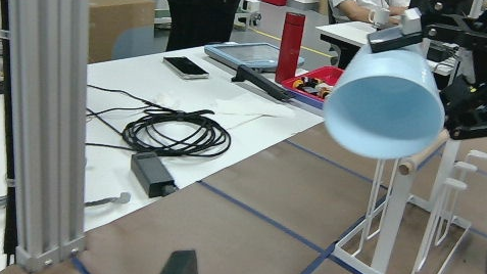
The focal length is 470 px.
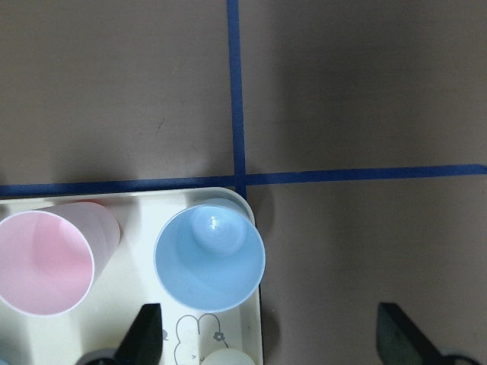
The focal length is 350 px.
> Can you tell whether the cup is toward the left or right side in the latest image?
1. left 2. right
1
